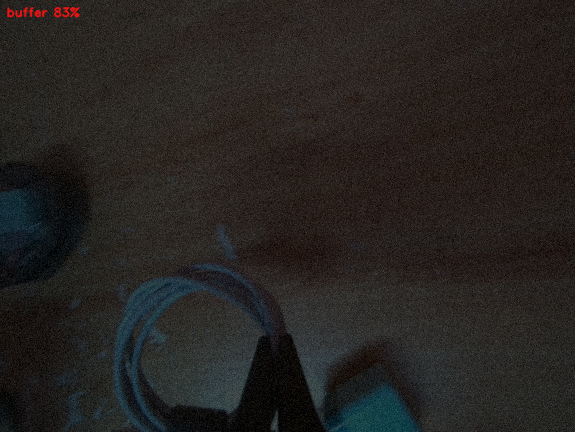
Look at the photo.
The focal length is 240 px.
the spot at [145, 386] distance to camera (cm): 9.7
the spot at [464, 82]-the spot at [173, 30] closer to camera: spot at [464, 82]
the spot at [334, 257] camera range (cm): 16.6
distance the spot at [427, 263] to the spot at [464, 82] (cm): 10.8
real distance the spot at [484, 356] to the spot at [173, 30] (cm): 31.6
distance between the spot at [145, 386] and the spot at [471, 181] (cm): 19.7
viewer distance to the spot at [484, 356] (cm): 14.6
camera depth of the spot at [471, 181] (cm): 15.2
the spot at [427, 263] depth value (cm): 15.4
